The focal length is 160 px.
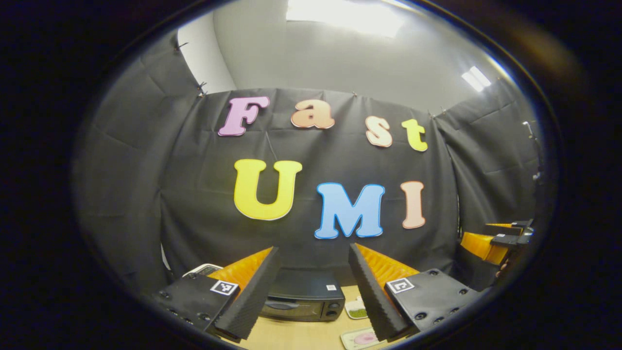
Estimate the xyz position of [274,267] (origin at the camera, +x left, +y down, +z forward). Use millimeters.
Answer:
(34, 96, 122)

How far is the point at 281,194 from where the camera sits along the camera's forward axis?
0.717m

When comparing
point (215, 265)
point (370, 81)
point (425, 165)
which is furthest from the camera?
point (370, 81)

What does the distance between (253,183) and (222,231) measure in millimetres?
330

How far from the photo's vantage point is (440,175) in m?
0.759

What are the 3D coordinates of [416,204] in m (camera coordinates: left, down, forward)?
(-0.619, 0.177, 0.750)

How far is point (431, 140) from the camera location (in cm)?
84.6

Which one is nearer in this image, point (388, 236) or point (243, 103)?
point (388, 236)

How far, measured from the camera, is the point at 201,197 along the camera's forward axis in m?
0.671

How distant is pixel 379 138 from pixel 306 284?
92.3 cm

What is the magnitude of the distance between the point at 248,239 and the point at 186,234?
15.53 inches

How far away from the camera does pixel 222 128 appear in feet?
2.579

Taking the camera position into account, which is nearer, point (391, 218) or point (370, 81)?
point (391, 218)

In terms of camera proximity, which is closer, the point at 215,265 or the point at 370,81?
the point at 215,265

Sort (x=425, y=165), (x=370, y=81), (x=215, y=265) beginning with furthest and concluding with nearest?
(x=370, y=81) > (x=425, y=165) > (x=215, y=265)

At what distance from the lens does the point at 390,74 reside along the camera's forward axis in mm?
1591

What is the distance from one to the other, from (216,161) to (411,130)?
1240 millimetres

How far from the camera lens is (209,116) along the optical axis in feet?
2.602

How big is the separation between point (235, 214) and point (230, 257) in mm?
280

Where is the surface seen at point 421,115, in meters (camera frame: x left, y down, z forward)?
(-0.882, -0.564, 0.910)

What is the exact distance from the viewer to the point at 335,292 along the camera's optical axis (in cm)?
39.7

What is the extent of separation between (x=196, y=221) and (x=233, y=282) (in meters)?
0.817

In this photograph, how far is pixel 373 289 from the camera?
0.063m
